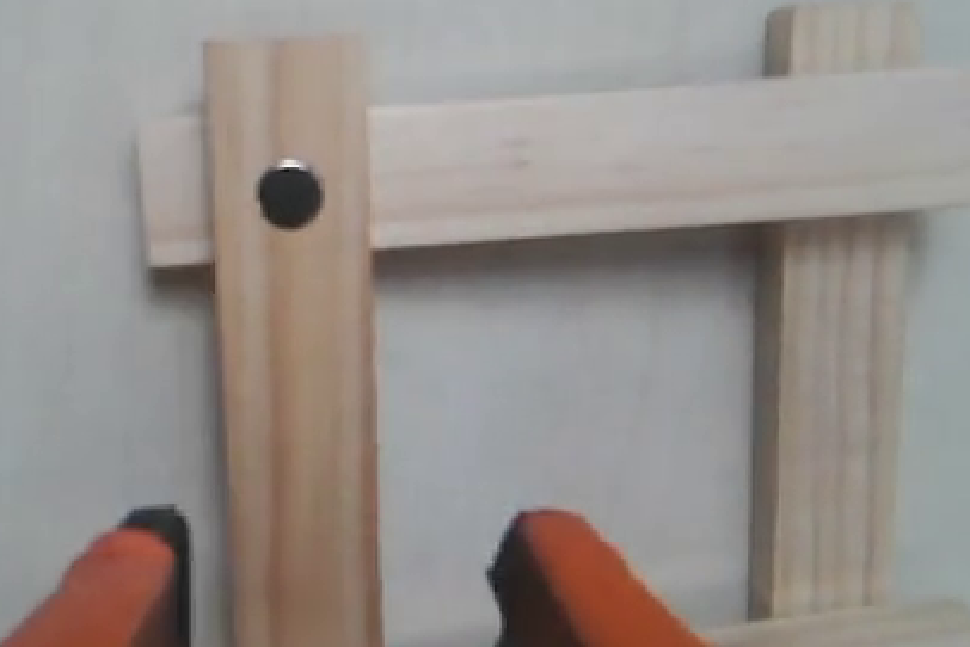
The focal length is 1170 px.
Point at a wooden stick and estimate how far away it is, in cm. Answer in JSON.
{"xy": [283, 99], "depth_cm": 12.8}
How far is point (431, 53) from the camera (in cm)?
14.9
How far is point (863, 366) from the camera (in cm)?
16.1
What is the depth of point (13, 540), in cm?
14.6
